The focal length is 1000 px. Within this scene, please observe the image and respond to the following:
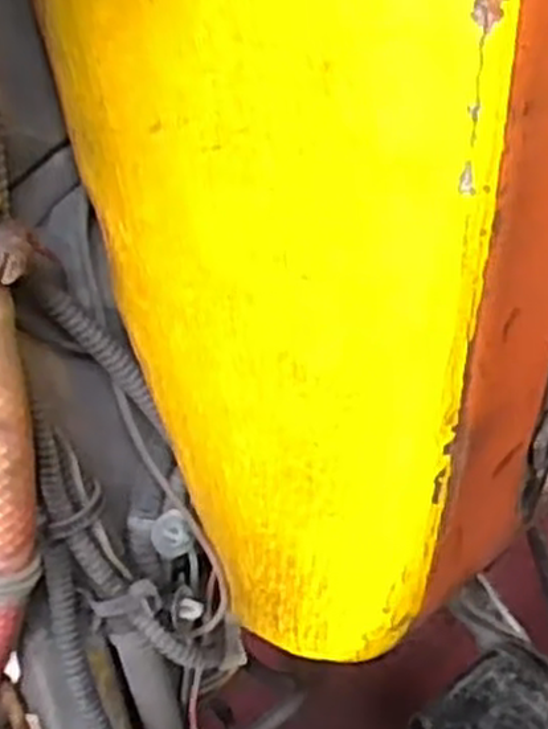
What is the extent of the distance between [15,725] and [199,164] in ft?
0.65

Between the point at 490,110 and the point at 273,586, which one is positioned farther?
the point at 273,586

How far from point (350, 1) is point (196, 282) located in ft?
0.30

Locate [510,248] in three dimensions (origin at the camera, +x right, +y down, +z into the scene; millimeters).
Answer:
(46, -23, 195)

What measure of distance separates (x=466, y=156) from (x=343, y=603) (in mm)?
139

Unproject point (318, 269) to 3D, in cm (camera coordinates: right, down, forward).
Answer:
(1.0, -2.1, 22.0)

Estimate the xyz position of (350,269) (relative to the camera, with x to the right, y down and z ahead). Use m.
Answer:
(0.016, -0.020, 0.213)

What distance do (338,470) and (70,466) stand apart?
0.09 meters

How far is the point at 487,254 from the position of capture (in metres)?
0.19

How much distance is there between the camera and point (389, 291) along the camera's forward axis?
0.21 metres

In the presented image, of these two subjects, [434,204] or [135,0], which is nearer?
[434,204]

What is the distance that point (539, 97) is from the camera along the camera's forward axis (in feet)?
0.59

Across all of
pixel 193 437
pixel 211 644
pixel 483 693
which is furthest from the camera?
pixel 483 693

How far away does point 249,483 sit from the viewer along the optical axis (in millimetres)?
282

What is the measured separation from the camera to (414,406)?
214mm

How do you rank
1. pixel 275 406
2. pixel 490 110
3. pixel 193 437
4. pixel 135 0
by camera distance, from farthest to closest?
pixel 193 437, pixel 275 406, pixel 135 0, pixel 490 110

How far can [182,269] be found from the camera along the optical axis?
25.9cm

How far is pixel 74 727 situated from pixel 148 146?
0.19m

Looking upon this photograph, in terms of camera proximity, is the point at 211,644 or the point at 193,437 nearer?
the point at 193,437

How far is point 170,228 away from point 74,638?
0.463 ft

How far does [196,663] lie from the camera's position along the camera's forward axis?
1.103ft

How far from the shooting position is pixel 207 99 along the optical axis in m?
0.22

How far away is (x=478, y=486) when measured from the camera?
0.24 meters
